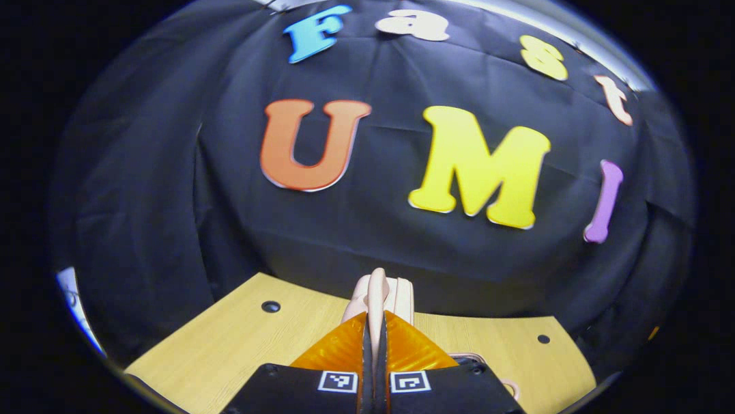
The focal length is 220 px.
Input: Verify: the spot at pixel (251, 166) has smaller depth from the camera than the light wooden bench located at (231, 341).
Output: Nope
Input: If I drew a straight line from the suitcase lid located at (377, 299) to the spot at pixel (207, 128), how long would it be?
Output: ~74.4 centimeters
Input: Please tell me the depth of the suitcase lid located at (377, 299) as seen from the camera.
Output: ~13.2 centimeters
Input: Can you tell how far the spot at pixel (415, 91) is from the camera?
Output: ~44.1 centimeters
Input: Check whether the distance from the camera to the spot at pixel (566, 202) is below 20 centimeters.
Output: Nope
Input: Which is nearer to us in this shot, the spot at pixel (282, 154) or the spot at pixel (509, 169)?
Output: The spot at pixel (509, 169)
